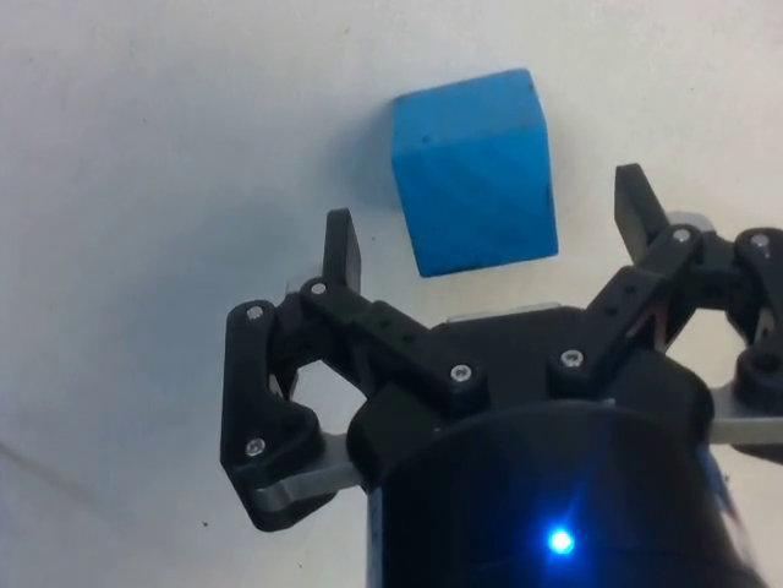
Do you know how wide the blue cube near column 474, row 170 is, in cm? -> 4.8 cm
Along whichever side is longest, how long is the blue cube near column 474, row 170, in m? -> 0.068 m
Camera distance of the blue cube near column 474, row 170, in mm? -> 236 mm
